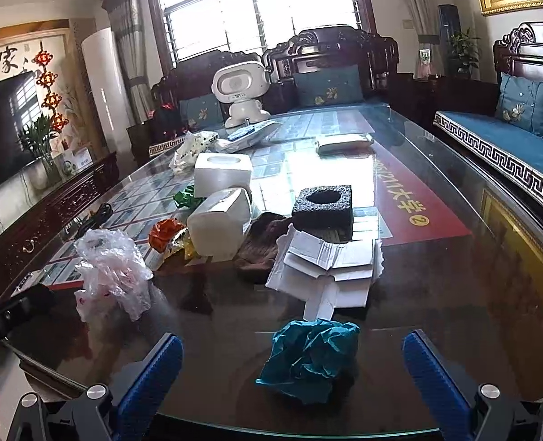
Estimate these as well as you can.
What's farther from the viewpoint: the green wad @ <186, 196> or the pouch @ <343, 142>?
Answer:
the pouch
Between the white robot toy @ <242, 90> and the crumpled teal paper wad @ <311, 360>, which is at greater depth?
Answer:
The white robot toy.
How far off is the black foam block @ <323, 209> from whoever took this picture?
Answer:
That's 30 centimeters.
At what distance from the camera does the spot at <206, 247> appear?
Answer:
That's 29 centimeters.
How far away from the viewer does the spot at <208, 75> sit?
Answer:
221 centimeters.
What distance separates the spot at <438, 80> from the camera?
Answer:
It's roughly 129 centimeters from the lens.
Where along the depth axis is the brown cloth @ <264, 238>, counting from the camera?
Answer:
Looks like 30 centimeters.
Work out which of the spot at <100, 232> and the spot at <134, 83> is closer to the camera.
Answer:
The spot at <100, 232> sits closer.
